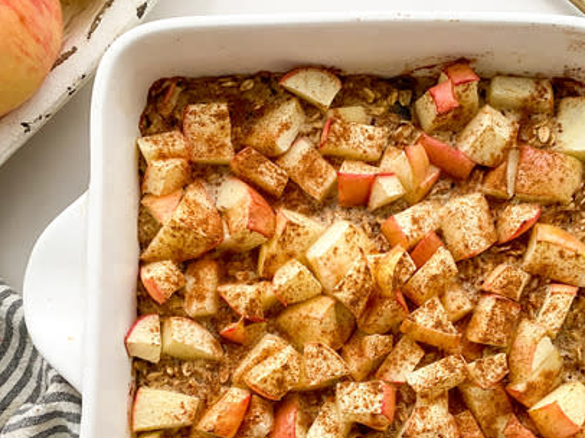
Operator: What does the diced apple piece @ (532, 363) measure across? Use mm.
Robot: 22 mm.
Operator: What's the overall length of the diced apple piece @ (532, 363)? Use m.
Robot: 0.035 m.
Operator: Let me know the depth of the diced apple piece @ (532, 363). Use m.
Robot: 0.569 m.
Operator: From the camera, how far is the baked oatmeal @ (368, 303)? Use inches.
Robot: 22.8 in.
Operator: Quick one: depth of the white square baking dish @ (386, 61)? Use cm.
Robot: 58.1 cm.
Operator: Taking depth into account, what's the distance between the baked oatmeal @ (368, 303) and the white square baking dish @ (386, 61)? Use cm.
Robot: 10.2 cm.
